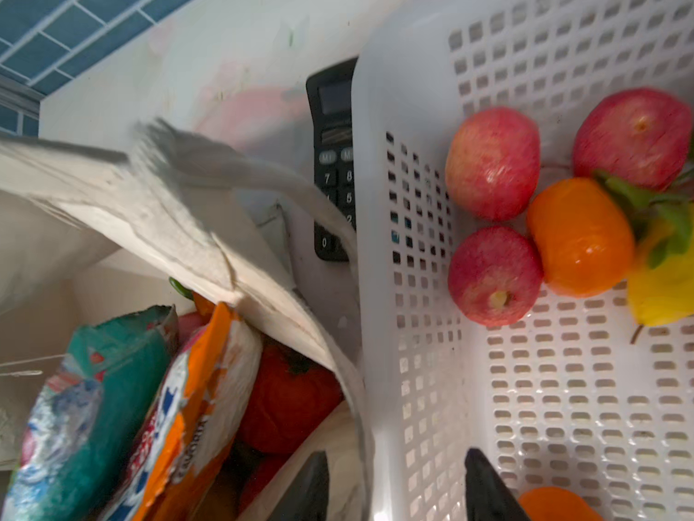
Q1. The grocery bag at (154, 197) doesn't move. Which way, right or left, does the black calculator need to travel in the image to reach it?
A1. Left

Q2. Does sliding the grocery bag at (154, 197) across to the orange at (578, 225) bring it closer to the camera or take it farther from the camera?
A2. Farther

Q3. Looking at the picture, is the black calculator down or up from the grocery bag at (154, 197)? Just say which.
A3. Up

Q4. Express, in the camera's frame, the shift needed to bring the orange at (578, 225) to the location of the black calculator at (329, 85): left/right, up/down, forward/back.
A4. 14.3 centimeters left, 12.6 centimeters up and 10.0 centimeters forward

